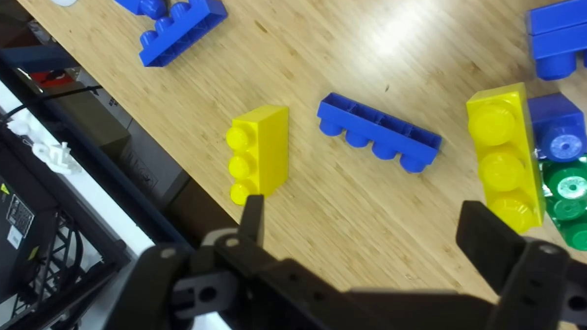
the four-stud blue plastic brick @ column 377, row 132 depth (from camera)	0.38 m
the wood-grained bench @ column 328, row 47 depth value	0.40 m
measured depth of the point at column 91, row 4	0.51 m
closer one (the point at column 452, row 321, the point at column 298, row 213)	the point at column 452, row 321
